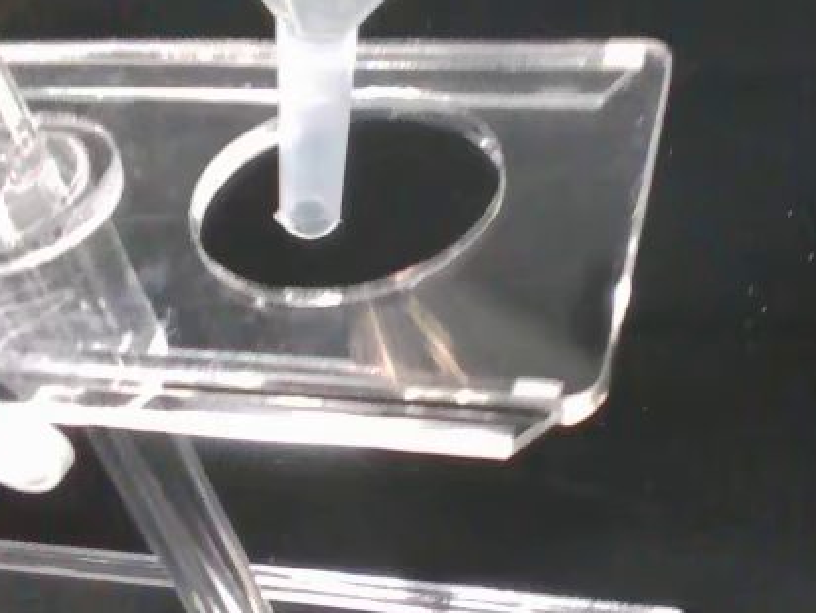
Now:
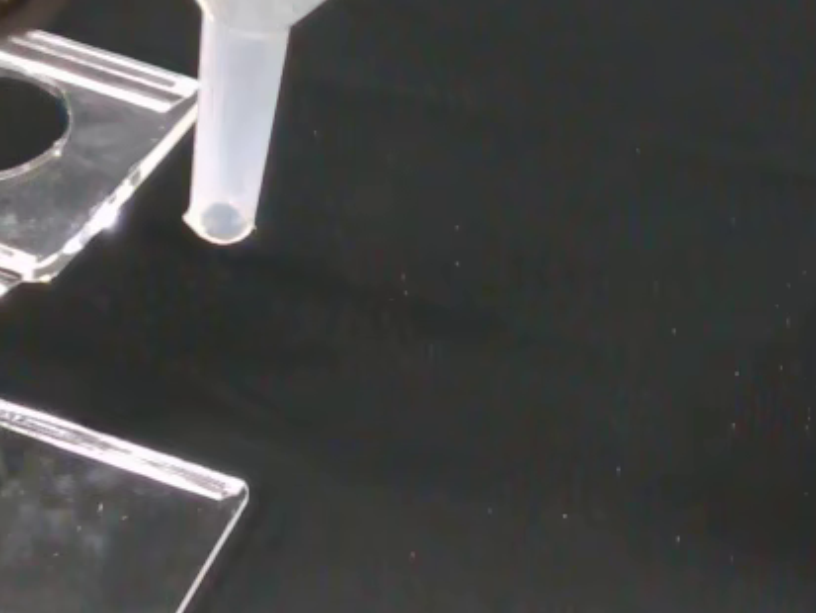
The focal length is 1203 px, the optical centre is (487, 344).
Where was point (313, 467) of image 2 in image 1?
[756, 572]
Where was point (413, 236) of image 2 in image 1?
[751, 243]
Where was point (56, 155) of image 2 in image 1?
[493, 219]
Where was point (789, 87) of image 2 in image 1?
out of view
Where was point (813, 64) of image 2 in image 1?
out of view
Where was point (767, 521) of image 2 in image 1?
out of view
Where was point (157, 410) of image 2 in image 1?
[528, 541]
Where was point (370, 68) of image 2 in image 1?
hidden
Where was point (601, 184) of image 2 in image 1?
out of view
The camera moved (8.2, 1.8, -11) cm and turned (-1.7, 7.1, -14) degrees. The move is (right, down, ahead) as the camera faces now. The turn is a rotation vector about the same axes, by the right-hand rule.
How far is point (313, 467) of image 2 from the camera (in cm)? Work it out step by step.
Same point in image 1: (756, 572)
Lens distortion: small
With the camera's turn undone = (756, 572) rotated by (1.7, -7.1, 14) degrees = (546, 571)
Parallax in x = 546 − 313 = 233 px
Pixels from centre = 546 − 487 = 59 px
Depth = (focal length × move right − pixels from centre × move ahead) / parallax = (1203 × 8.2 − 59 × (-11)) / 233 = (9864.6 − (-649)) / 233 = 10513.6 / 233 = 45.1 cm
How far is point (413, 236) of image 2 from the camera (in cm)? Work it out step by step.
Same point in image 1: (751, 243)
Lens distortion: small
With the camera's turn undone = (751, 243) rotated by (1.7, -7.1, 14) degrees = (620, 258)
Parallax in x = 620 − 413 = 207 px
Pixels from centre = 620 − 487 = 133 px
Depth = (focal length × move right − pixels from centre × move ahead) / parallax = (1203 × 8.2 − 133 × (-11)) / 207 = (9864.6 − (-1463)) / 207 = 11327.6 / 207 = 54.7 cm
